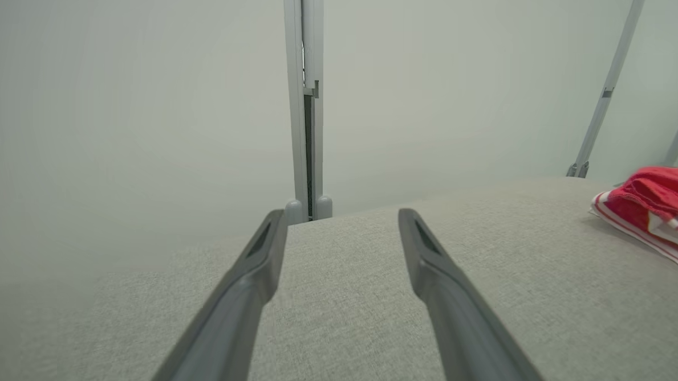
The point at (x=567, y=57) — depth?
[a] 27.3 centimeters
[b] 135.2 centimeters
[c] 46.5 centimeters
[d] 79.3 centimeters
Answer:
d
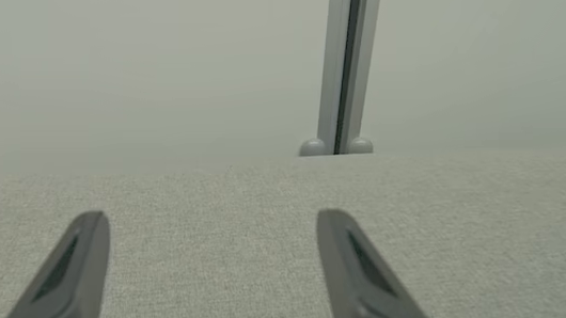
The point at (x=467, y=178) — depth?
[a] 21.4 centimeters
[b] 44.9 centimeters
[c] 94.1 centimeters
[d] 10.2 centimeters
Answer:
b
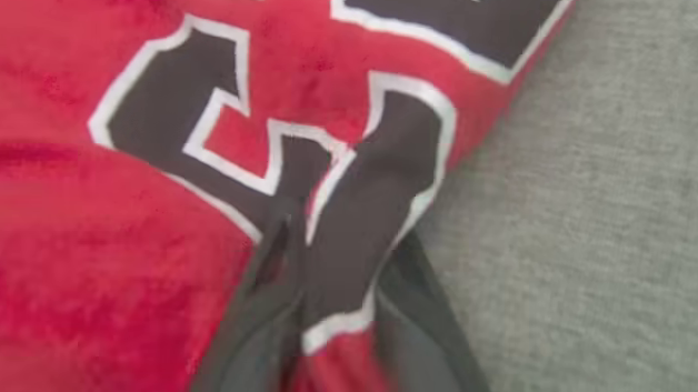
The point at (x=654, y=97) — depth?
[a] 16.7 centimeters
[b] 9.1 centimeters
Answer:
b
